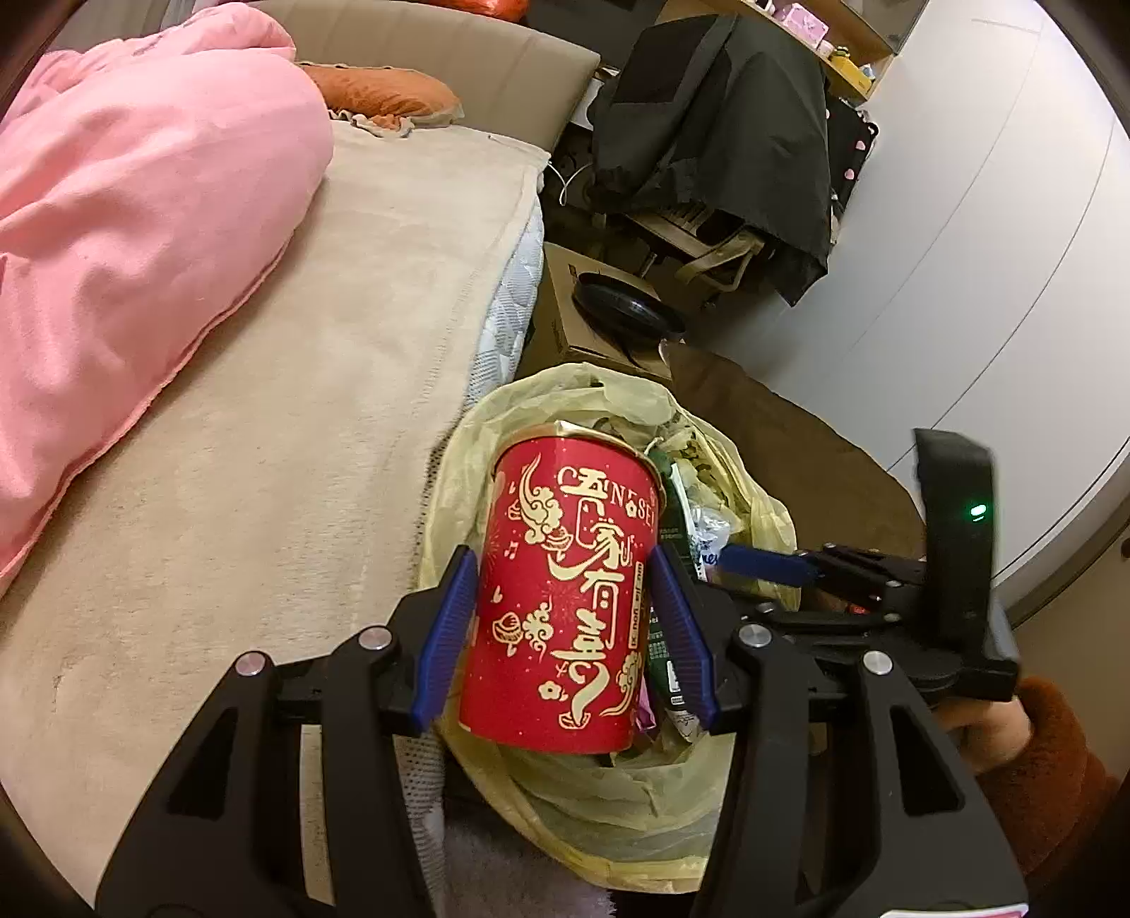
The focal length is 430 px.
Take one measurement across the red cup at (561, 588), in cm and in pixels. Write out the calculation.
Physical size ≈ 4.3 cm
Opposite edges: (479, 579), (644, 599)
Size in the image = √((644 − 479)² + (599 − 579)²) = 166 px
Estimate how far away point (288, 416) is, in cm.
16.7
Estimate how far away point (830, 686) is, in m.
0.06
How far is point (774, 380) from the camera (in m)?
1.33
